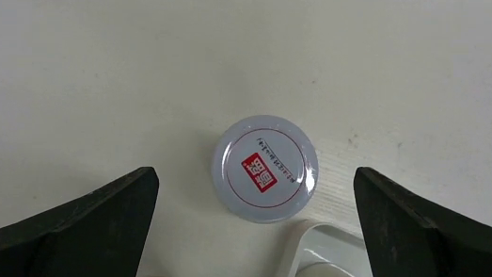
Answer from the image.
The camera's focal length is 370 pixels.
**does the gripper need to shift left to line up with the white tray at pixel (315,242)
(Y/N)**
N

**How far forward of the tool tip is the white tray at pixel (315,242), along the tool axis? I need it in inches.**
1.5 inches

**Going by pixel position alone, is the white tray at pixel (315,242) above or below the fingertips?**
below

